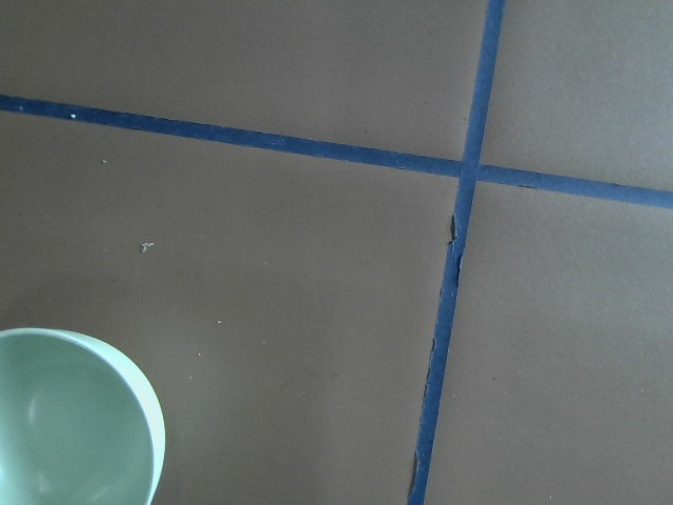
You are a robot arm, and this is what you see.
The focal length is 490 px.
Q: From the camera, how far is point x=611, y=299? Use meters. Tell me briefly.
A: Point x=611, y=299 sits 0.296 m from the camera.
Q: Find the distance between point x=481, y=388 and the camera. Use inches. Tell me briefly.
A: The range from the camera to point x=481, y=388 is 11.8 in.
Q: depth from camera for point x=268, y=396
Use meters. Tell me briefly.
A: The estimated depth of point x=268, y=396 from the camera is 0.305 m.
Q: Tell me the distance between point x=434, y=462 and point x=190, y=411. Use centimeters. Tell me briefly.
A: The Euclidean distance from point x=434, y=462 to point x=190, y=411 measures 15.6 cm.
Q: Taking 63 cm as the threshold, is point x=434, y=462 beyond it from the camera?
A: no
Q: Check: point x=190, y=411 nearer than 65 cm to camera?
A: yes
